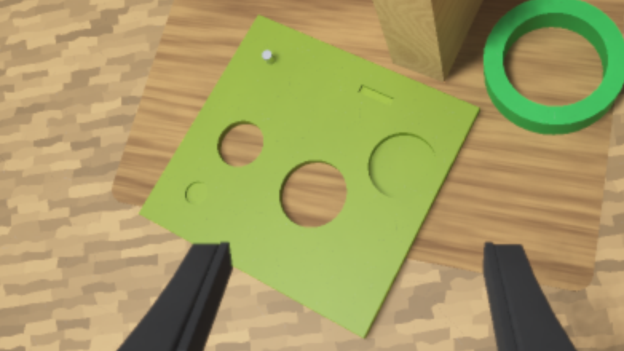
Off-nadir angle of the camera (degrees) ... 21 deg
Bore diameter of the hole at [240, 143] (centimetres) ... 3.8 centimeters
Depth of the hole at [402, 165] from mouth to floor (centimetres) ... 0.7 centimeters
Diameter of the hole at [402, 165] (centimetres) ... 5.2 centimeters
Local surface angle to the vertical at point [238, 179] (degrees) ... 90 deg
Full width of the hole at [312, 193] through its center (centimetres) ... 5.3 centimeters
